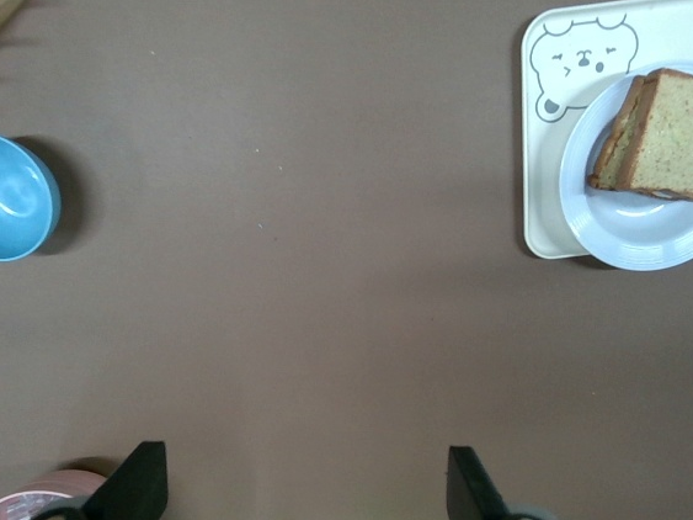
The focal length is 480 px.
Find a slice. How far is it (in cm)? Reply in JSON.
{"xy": [667, 144], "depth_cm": 47.0}
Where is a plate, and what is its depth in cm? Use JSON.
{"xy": [634, 231], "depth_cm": 55.3}
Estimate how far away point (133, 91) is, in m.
0.52
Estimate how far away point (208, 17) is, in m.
0.51
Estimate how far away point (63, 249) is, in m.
0.57
